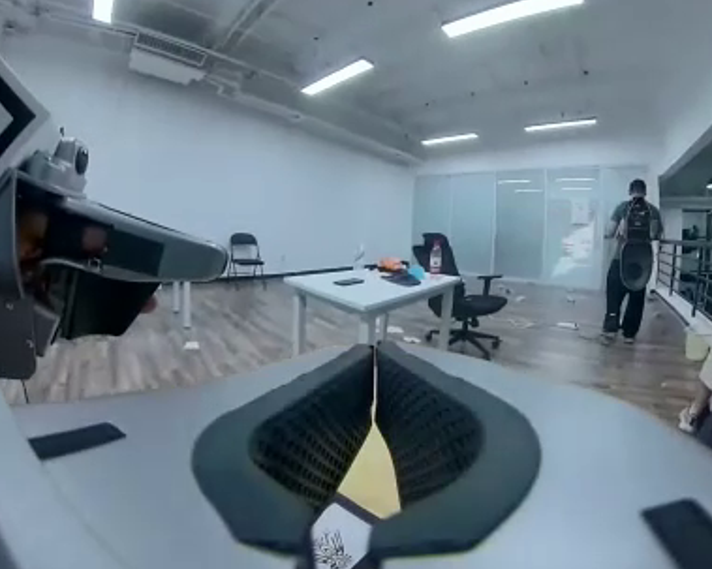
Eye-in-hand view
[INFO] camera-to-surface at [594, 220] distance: 4.25 m
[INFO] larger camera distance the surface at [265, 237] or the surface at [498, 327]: The surface at [265, 237]
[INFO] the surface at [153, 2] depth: 1.86 m
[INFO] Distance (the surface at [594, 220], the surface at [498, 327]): 3.50 m
